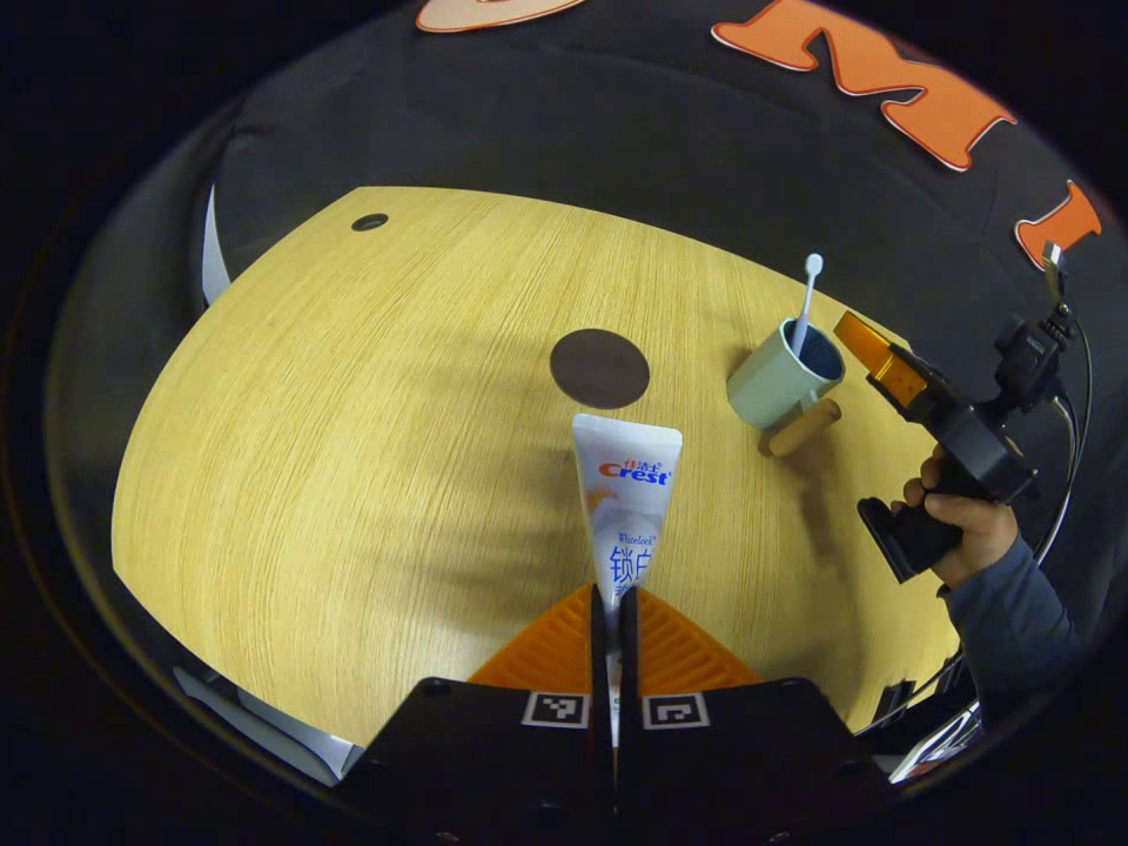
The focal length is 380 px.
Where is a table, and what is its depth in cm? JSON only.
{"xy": [331, 471], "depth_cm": 21.0}
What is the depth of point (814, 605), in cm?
26.2
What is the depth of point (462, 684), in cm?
6.5
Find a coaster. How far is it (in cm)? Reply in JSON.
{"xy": [598, 370], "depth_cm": 32.3}
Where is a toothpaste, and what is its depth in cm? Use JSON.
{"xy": [624, 504], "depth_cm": 14.5}
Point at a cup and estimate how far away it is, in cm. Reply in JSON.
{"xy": [784, 377], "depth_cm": 29.0}
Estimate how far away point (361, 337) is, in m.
0.267
